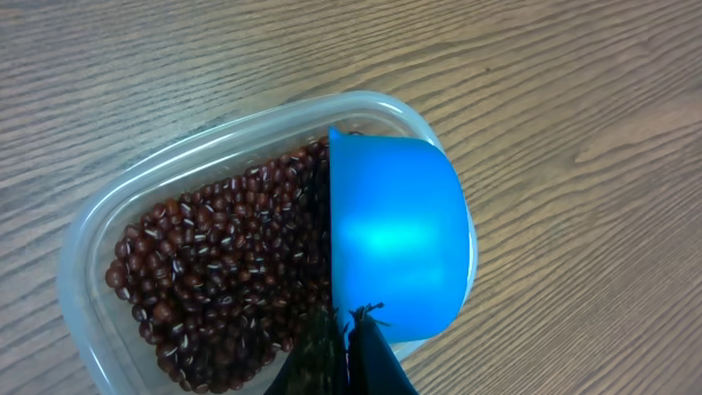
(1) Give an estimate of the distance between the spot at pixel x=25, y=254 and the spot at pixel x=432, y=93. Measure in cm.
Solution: 24.7 cm
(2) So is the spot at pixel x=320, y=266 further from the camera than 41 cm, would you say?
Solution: nope
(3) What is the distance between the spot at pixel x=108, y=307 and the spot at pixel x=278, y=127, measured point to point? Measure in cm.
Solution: 8.8 cm
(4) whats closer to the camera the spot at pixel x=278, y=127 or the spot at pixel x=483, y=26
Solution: the spot at pixel x=278, y=127
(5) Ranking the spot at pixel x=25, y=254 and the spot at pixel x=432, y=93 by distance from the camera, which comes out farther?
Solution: the spot at pixel x=432, y=93
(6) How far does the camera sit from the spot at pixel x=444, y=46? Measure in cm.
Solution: 26.5 cm
